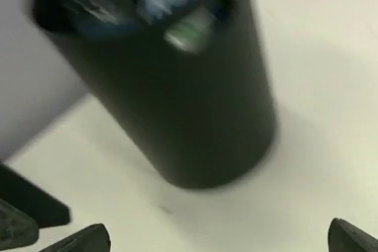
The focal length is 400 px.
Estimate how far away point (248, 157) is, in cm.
45.5
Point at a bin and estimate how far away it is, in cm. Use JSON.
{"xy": [201, 106], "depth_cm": 36.5}
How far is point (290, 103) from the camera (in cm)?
53.9
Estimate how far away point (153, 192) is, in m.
0.517
